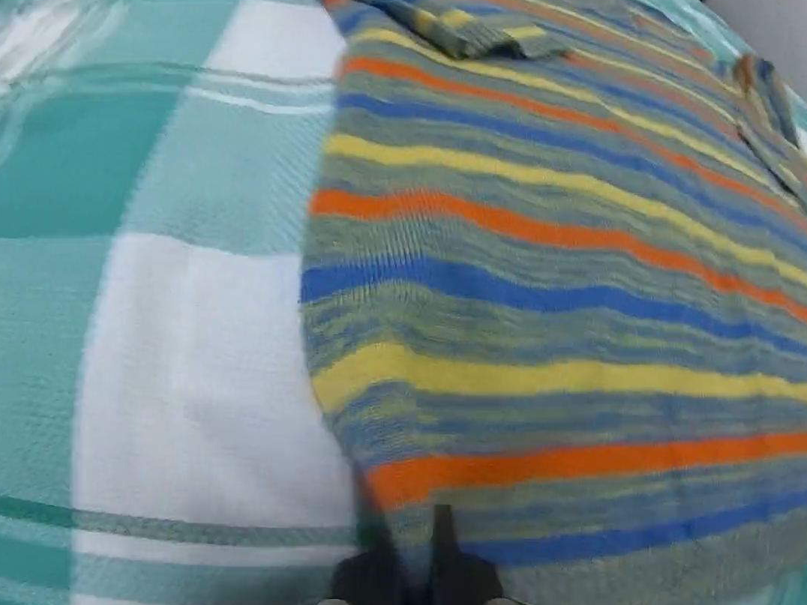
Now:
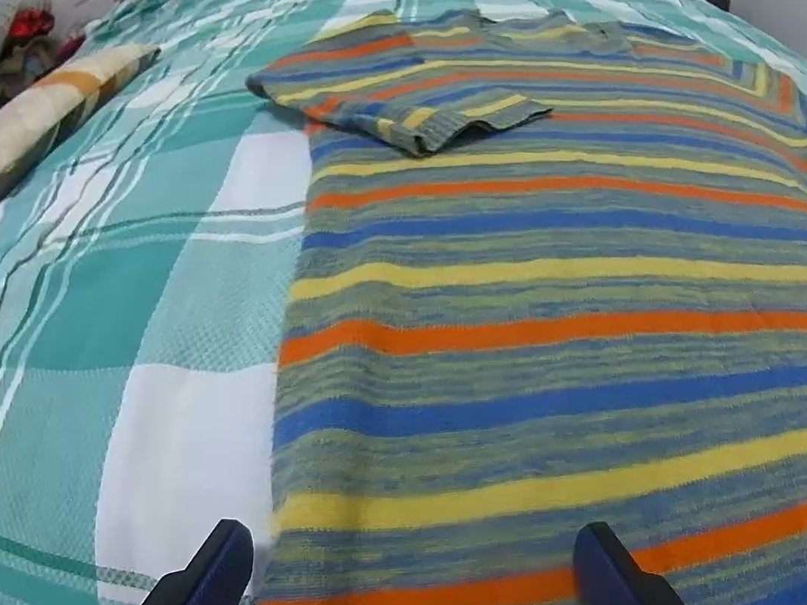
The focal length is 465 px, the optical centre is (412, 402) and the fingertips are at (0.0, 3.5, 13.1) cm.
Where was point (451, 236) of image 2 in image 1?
[495, 133]
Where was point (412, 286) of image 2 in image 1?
[466, 169]
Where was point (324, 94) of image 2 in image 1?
out of view
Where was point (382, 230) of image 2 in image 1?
[426, 113]
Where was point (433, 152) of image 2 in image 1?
[469, 57]
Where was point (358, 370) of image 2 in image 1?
[425, 234]
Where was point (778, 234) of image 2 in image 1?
[752, 220]
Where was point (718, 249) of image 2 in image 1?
[710, 217]
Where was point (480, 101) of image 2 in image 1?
[507, 23]
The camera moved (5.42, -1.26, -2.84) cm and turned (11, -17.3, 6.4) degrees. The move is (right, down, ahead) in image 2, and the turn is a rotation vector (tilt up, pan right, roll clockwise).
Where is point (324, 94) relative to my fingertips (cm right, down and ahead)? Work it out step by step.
Match in image 1: out of view, so can't triangulate
Estimated depth ≈ 23.8 cm
Right of the camera ≈ -5.4 cm
Down from the camera ≈ -19.1 cm
From the fingertips = (right, down, depth) - fingertips = (-5.4, -19.1, 23.8) - (0.0, 3.5, 13.1) = (-5.4, -22.6, 10.7) cm
Between the fingers? no
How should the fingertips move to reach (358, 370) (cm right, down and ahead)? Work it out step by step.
Match in image 1: (425, 234)
Lens distortion: small
With the camera's turn undone = (425, 234) rotated by (-11, 17.3, -6.4) degrees = (553, 316)
Shift in x = 553 - 358 = 195 px
Pixels from centre = 553 - 412 = 141 px
Depth = (focal length · move right - pixels from centre · move ahead) / shift = (465 · 5.42 - 141 · (-2.84)) / 195 = (2520.3 - (-400.44)) / 195 = 2920.74 / 195 = 15.0 cm
Right of the camera = (x - centre x) · depth / focal length = (358 - 412) · 15.0 / 465 = -1.7 cm
Down from the camera = (y - centre y) · depth / focal length = (370 - 402) · 15.0 / 465 = -1.0 cm
From the fingertips = (right, down, depth) - fingertips = (-1.7, -1.0, 15.0) - (0.0, 3.5, 13.1) = (-1.7, -4.5, 1.9) cm
Between the fingers? no
